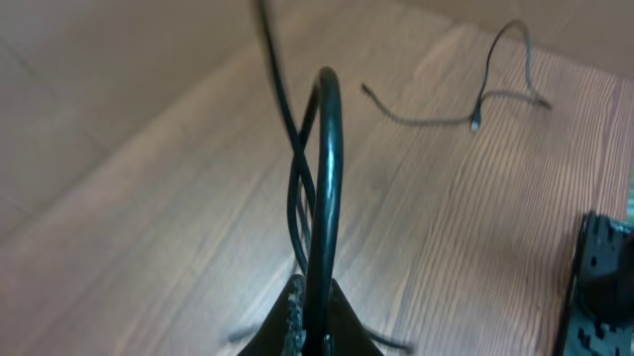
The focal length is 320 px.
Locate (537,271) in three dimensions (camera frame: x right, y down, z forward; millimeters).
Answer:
(323, 138, 470)

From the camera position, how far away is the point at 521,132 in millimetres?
610

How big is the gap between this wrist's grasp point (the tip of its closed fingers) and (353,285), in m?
0.39

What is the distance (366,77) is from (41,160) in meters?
0.59

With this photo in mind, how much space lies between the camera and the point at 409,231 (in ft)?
1.65

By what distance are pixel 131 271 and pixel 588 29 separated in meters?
0.97

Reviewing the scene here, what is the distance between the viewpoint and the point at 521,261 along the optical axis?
1.568 feet

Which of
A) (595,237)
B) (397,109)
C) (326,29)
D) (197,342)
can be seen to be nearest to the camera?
(197,342)

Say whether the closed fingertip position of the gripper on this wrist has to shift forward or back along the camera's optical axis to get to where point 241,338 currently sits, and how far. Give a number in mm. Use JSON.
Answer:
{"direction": "forward", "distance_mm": 325}

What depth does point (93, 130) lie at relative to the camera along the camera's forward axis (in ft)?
1.74

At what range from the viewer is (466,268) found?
47.2 cm

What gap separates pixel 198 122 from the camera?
0.62m

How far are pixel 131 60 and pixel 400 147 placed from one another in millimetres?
486

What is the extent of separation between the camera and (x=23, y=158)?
0.46 m

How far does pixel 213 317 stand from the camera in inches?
17.05

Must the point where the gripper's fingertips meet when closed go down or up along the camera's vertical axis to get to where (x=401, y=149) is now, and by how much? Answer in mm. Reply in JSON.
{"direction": "up", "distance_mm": 86}

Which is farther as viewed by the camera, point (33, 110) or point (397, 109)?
point (397, 109)

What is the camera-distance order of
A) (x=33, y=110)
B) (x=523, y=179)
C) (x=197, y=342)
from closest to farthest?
(x=197, y=342)
(x=33, y=110)
(x=523, y=179)

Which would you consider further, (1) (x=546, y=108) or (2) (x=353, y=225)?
(1) (x=546, y=108)

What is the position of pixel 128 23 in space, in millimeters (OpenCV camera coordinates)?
(-297, -243, 499)

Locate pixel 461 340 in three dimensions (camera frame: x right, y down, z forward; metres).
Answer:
(0.189, 0.215, 0.422)

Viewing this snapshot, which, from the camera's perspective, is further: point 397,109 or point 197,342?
point 397,109

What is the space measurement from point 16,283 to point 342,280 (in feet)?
1.52

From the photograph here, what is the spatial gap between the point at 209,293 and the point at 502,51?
0.79 meters

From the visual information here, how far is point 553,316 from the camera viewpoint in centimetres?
43.8

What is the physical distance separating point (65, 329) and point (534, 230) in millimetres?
692

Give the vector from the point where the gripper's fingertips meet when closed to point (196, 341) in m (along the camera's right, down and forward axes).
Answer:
(-0.158, 0.180, 0.323)
